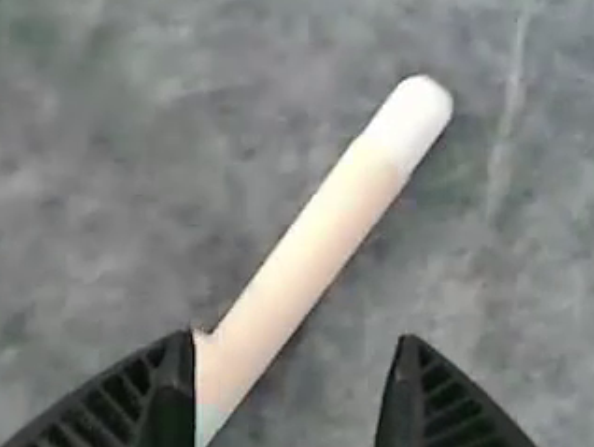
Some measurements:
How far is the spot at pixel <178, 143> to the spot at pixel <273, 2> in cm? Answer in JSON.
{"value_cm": 3.4}
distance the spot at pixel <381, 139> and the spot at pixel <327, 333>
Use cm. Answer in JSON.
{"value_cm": 3.9}
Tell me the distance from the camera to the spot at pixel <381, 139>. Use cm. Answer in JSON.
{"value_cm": 15.3}
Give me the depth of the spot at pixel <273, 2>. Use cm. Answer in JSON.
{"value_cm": 16.5}
